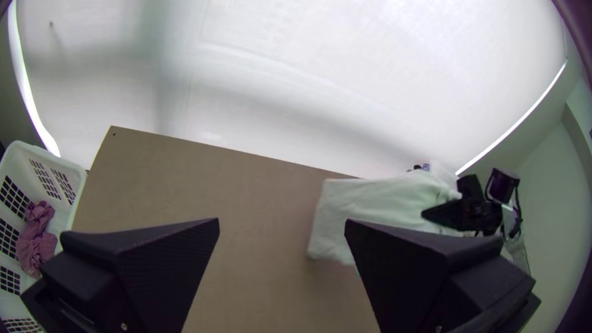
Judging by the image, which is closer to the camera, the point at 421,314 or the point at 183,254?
the point at 421,314

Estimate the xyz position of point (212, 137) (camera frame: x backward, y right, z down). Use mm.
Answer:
(-574, -194, -94)

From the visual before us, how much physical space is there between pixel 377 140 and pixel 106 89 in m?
0.81

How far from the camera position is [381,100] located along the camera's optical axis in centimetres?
50.6

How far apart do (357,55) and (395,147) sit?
41.3 cm

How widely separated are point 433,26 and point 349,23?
21.3 cm

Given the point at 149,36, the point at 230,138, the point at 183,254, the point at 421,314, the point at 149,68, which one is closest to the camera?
the point at 421,314

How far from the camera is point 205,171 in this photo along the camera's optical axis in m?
0.46

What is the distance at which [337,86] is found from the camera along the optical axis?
46.5 cm

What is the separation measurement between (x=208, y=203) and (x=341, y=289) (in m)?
0.37

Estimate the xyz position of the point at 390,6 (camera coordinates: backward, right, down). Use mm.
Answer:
(-283, 216, -324)

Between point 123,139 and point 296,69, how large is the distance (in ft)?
1.43

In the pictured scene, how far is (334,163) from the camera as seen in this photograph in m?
0.72

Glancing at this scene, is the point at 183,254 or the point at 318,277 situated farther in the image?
the point at 318,277

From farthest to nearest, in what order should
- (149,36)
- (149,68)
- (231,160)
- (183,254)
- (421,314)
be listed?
(231,160) > (149,68) > (149,36) > (183,254) > (421,314)

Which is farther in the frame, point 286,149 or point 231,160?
point 286,149

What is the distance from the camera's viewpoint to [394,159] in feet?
2.43

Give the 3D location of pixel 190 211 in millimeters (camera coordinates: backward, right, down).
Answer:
(-398, -184, 83)

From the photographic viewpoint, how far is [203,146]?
1.608 ft

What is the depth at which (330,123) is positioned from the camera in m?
0.57

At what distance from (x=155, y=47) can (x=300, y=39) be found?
0.29 meters

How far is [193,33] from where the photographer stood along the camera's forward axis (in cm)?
32.1

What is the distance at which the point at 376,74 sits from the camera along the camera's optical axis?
1.431 ft
